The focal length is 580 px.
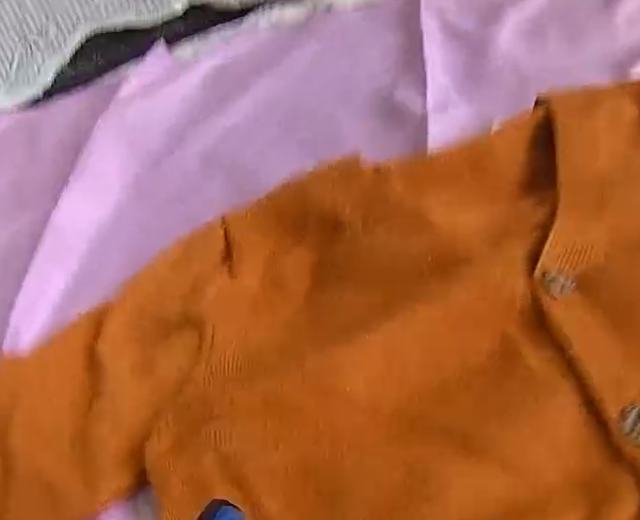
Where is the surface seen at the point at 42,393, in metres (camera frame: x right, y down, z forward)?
(-0.127, 0.052, 0.234)

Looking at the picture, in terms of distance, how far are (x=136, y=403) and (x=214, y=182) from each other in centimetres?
17.0

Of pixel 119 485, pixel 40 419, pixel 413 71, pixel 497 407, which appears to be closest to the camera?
pixel 497 407

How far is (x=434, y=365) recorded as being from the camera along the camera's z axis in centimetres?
18.3

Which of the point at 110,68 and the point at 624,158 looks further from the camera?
the point at 110,68

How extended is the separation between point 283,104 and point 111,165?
0.412ft

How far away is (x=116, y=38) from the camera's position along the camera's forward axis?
22.75 inches

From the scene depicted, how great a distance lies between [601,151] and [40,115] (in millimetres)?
504

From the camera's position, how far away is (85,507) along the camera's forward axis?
194 mm

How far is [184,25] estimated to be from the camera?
0.586 metres

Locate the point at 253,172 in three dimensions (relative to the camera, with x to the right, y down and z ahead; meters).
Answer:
(-0.041, -0.052, 0.346)

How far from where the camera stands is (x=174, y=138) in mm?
397

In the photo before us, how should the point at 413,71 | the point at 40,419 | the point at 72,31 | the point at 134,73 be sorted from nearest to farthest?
the point at 40,419 → the point at 413,71 → the point at 134,73 → the point at 72,31

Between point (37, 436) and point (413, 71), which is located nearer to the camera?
point (37, 436)

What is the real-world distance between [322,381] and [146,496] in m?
0.082

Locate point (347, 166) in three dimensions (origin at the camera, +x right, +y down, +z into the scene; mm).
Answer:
(13, -46, 285)

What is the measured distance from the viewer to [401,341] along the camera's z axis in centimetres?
18.9

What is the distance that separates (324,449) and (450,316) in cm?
6.2

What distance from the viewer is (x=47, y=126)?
0.496 metres

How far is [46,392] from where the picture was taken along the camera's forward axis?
23.4 centimetres

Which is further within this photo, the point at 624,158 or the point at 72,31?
the point at 72,31

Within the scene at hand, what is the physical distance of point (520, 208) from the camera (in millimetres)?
228

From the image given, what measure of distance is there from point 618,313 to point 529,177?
8.7 cm
